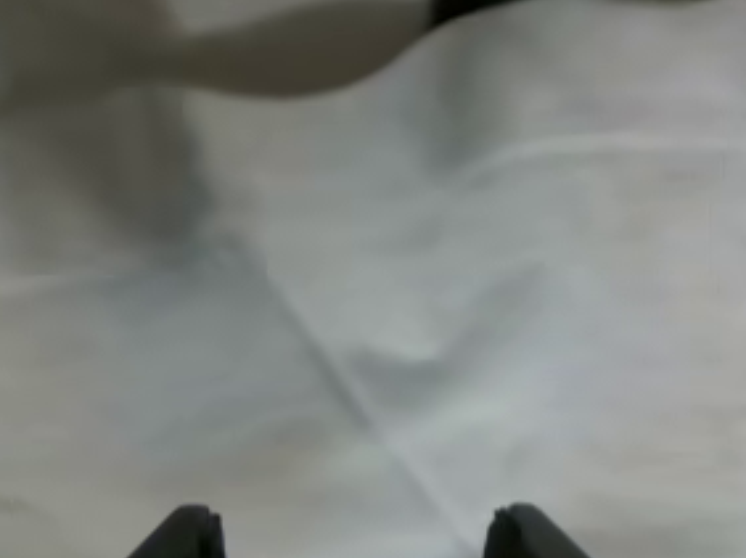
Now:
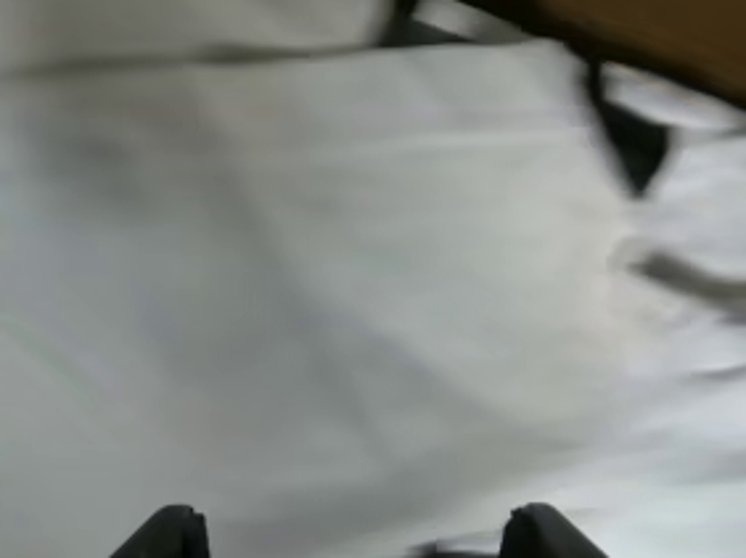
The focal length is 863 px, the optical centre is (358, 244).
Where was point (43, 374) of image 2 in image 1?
out of view
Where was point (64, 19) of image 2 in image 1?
out of view
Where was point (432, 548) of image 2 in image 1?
out of view
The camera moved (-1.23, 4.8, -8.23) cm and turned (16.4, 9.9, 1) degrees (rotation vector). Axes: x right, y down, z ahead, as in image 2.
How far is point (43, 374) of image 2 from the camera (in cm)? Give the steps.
Same point in image 1: out of view, so can't triangulate
Estimated depth ≈ 20.5 cm
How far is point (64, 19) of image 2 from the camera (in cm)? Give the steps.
Same point in image 1: out of view, so can't triangulate
Estimated depth ≈ 18.7 cm
